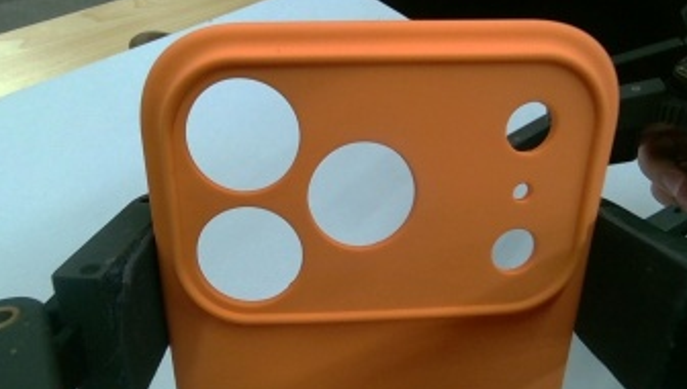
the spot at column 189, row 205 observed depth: 0.073 m
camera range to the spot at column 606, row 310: 0.083 m
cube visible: No
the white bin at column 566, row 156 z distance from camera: No white bin visible
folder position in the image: Not found
